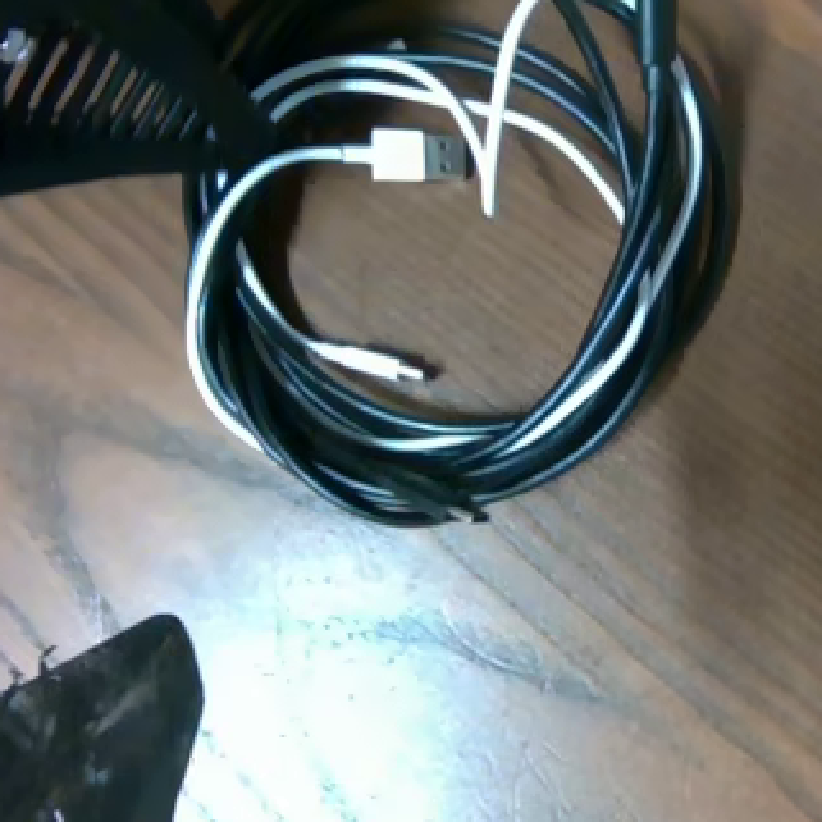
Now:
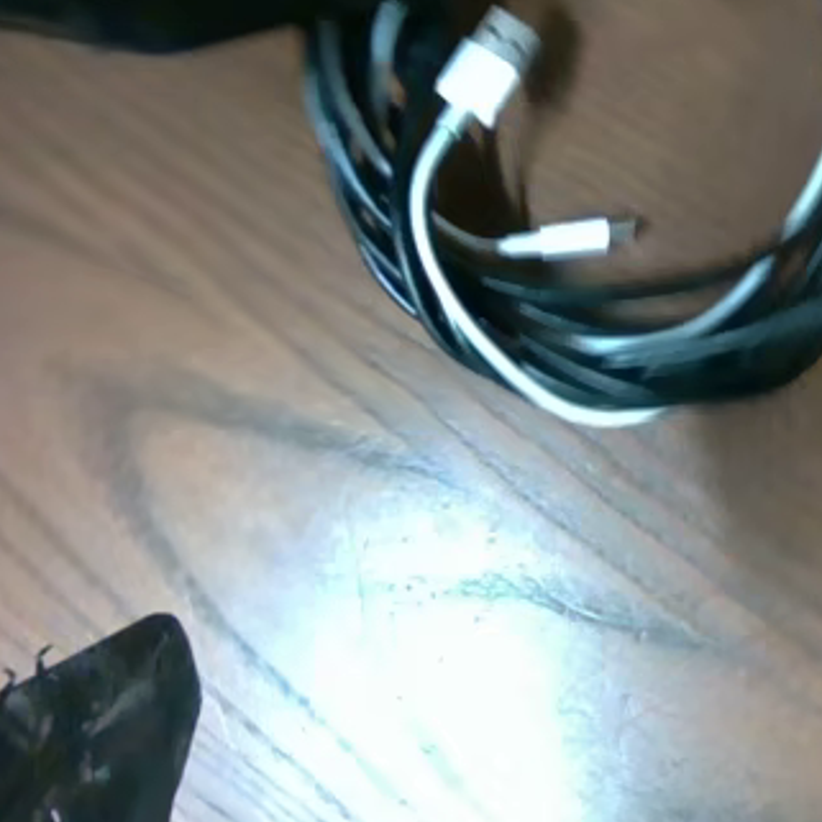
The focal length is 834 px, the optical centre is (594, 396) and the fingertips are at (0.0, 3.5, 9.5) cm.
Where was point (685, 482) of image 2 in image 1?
[597, 544]
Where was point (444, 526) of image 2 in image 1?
[367, 569]
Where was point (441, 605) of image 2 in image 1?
[357, 645]
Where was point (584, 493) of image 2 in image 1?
[504, 548]
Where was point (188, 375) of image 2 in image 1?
[128, 405]
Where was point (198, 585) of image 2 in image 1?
[112, 610]
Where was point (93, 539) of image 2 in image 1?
[6, 556]
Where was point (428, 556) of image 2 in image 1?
[349, 597]
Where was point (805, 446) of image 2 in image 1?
[706, 519]
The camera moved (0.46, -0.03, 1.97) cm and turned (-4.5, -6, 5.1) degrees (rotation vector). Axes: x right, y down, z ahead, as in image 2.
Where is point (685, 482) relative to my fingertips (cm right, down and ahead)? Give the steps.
In image 1: (597, 544)
Lens distortion: small
Corrected for the turn = (597, 544) rotated by (4.5, 6, -5.1) degrees = (694, 473)
Parallax in x = 694 - 685 = 9 px, too small to triangulate
Depth by eye ~ 20.7 cm
Right of the camera = (x - centre x) * depth / focal length = (685 - 594) * 20.7 / 834 = 2.3 cm
Down from the camera = (y - centre y) * depth / focal length = (482 - 396) * 20.7 / 834 = 2.1 cm
From the fingertips = (right, down, depth) - fingertips = (2.3, 2.1, 20.7) - (0.0, 3.5, 9.5) = (2.3, -1.4, 11.2) cm
Is that point where the fingertips would close? no
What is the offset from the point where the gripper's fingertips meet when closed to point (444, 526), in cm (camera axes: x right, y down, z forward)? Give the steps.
In image 1: (367, 569)
Lens distortion: small
Corrected for the turn = (367, 569) rotated by (4.5, 6, -5.1) degrees = (474, 514)
Parallax in x = 474 - 444 = 30 px
Pixels from centre = 474 - 594 = -120 px
Depth = (focal length * move right - pixels from centre * move ahead) / parallax = (834 * 0.46 - (-120) * 1.97) / 30 = (383.64 - (-236.4)) / 30 = 620.04 / 30 = 20.7 cm
Right of the camera = (x - centre x) * depth / focal length = (444 - 594) * 20.7 / 834 = -3.7 cm
Down from the camera = (y - centre y) * depth / focal length = (526 - 396) * 20.7 / 834 = 3.2 cm
From the fingertips = (right, down, depth) - fingertips = (-3.7, 3.2, 20.7) - (0.0, 3.5, 9.5) = (-3.7, -0.3, 11.2) cm
Is that point where the fingertips would close? no
